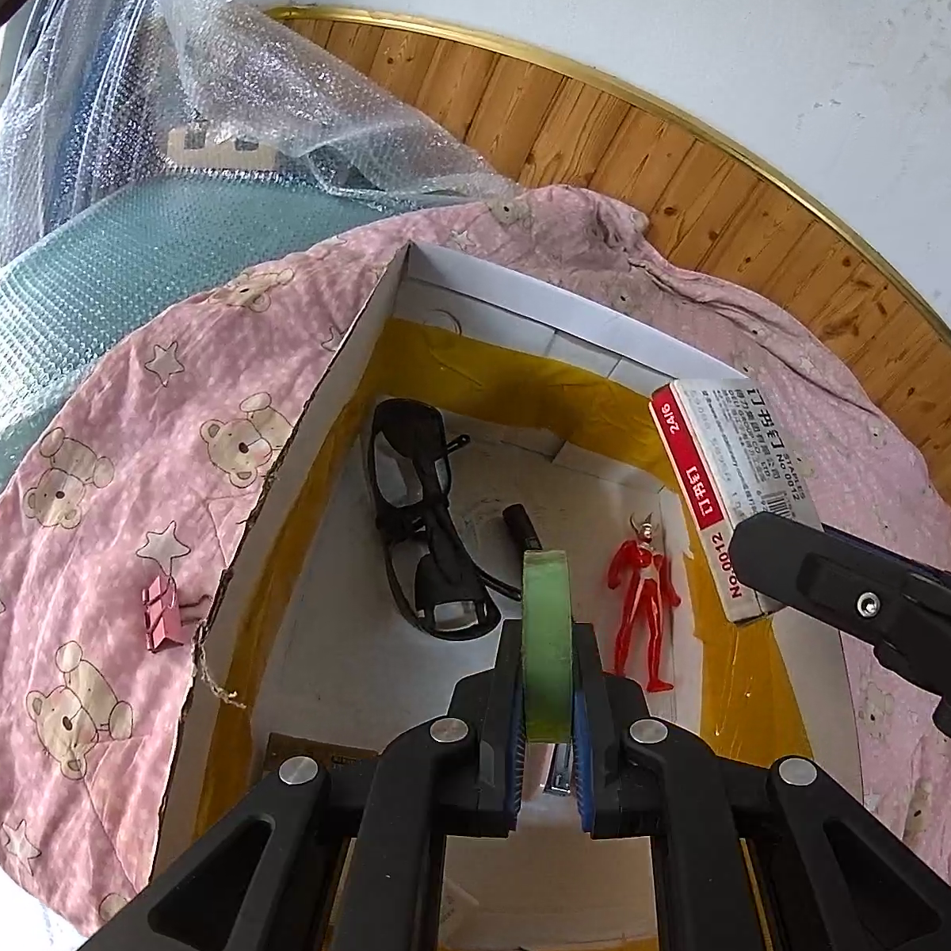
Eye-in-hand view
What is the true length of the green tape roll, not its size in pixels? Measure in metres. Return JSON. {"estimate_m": 0.044}
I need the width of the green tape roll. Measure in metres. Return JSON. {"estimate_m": 0.010}
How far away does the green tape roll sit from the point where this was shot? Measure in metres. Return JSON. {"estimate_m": 0.102}
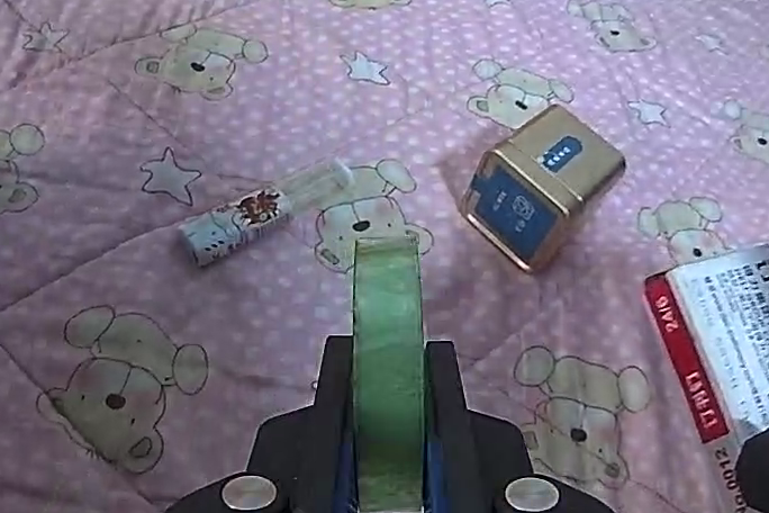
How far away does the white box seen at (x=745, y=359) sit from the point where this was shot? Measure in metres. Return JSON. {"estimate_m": 0.140}
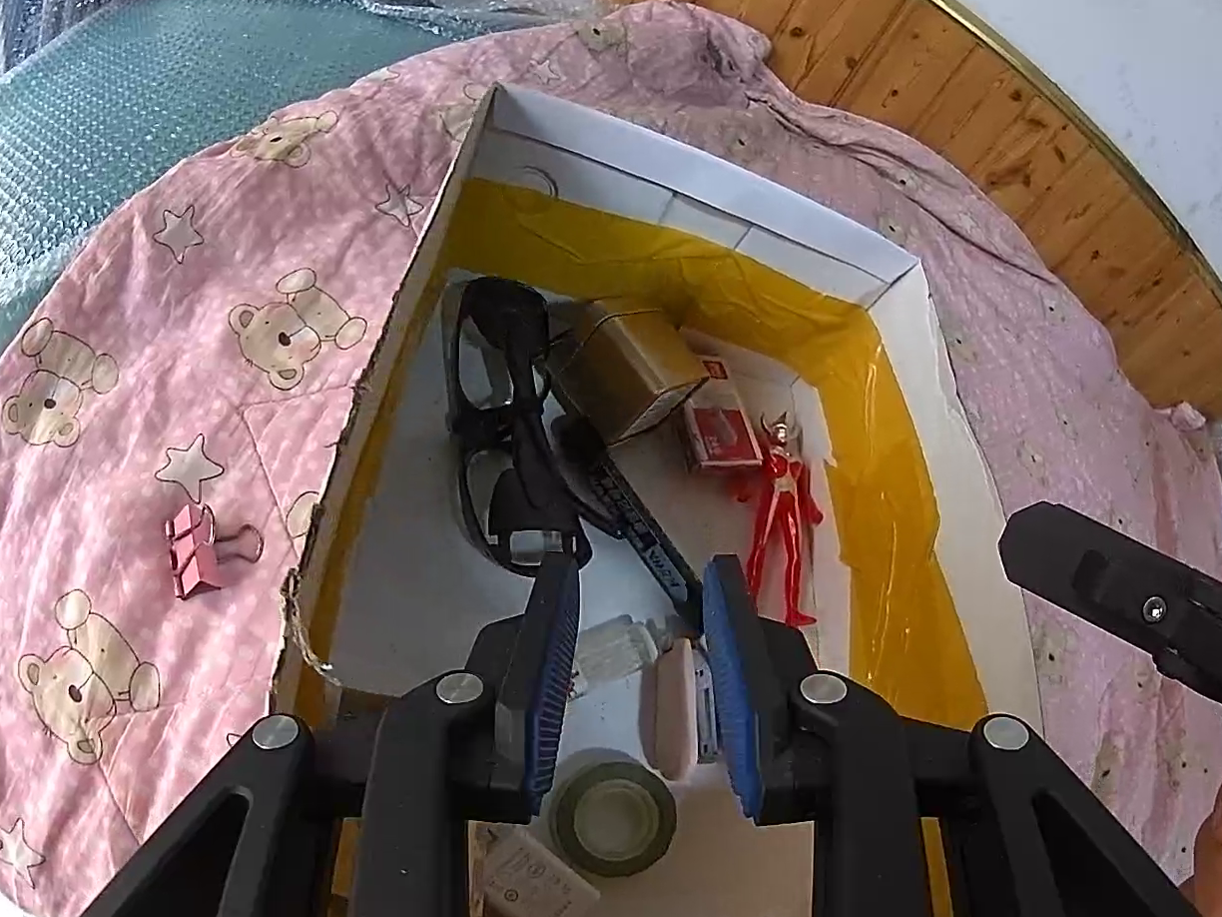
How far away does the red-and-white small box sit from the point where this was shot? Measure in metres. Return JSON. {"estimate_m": 0.304}
